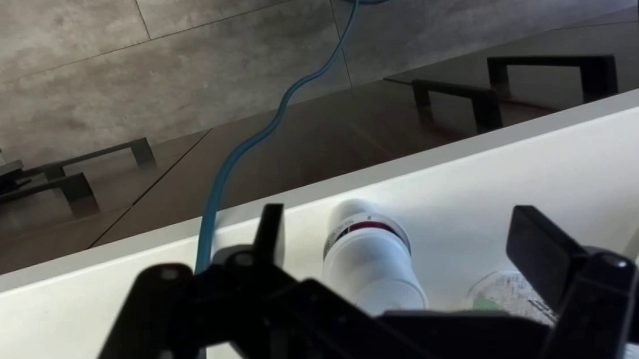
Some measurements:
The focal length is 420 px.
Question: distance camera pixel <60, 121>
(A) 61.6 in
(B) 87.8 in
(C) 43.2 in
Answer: C

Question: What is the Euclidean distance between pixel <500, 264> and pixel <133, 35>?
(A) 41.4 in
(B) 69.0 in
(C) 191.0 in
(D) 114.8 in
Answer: A

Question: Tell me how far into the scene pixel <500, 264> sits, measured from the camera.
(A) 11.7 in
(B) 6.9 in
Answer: A

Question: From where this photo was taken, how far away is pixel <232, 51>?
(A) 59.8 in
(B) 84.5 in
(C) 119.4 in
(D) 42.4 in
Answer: D

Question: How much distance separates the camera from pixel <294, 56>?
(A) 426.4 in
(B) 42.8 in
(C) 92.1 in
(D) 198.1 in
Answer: B

